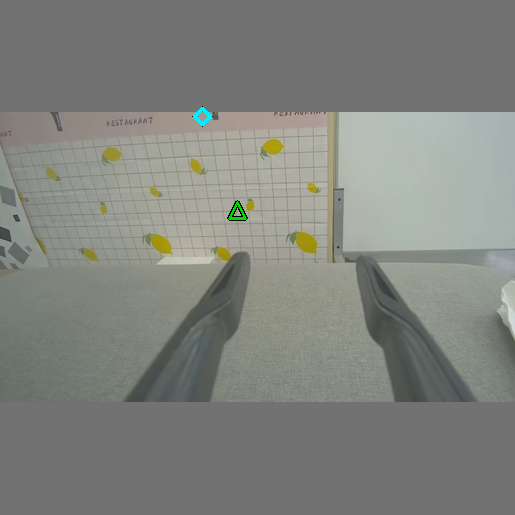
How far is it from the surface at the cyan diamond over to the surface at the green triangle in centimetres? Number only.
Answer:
33.8
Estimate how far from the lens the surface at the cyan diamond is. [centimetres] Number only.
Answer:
88.6
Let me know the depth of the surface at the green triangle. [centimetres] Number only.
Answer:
100.7
